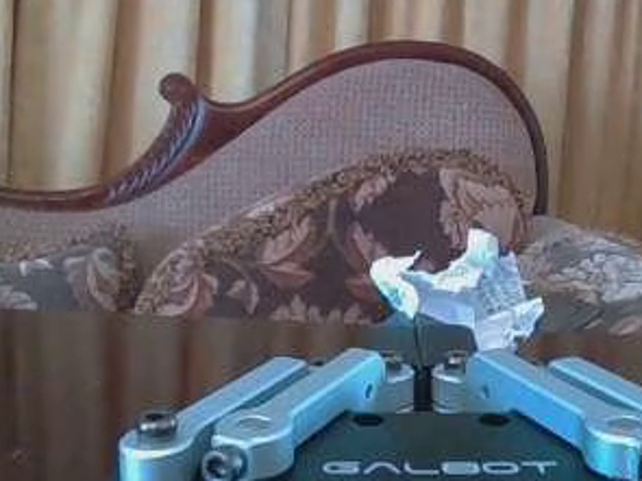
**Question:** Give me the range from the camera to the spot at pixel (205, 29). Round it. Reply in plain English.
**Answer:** The camera is 2.3m from the spot at pixel (205, 29).

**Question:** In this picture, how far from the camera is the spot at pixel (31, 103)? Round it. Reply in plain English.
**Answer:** Somewhere near 2.3m.

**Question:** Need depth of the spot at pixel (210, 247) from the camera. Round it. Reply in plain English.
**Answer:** 1.6m from the camera.

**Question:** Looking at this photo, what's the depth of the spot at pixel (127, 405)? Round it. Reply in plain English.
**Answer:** The depth is 0.5m.

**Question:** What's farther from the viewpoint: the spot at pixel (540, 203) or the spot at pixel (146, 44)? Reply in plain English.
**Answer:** The spot at pixel (146, 44) is more distant.

